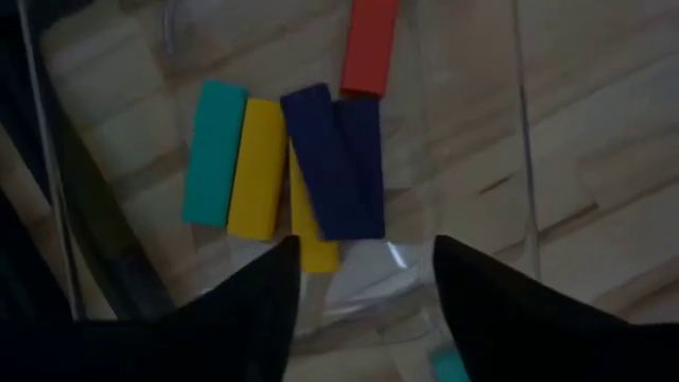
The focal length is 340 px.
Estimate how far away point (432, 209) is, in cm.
20.5
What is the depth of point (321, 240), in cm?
18.6
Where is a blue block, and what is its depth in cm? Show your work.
Position in the image: (220, 109)
Endpoints: (202, 223), (225, 83)
Apparent size = √((225 - 202)² + (223 - 83)²) = 142 px
Actual size ≈ 7.5 cm
Depth = focal length · actual size / apparent size = 340 · 7.5 / 142 = 18.0 cm
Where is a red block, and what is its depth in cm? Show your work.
Position in the image: (373, 16)
Endpoints: (347, 43), (391, 49)
Apparent size = √((391 - 347)² + (49 - 43)²) = 44 px
Actual size ≈ 2.4 cm
Depth = focal length · actual size / apparent size = 340 · 2.4 / 44 = 18.5 cm
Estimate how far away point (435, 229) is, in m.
0.206
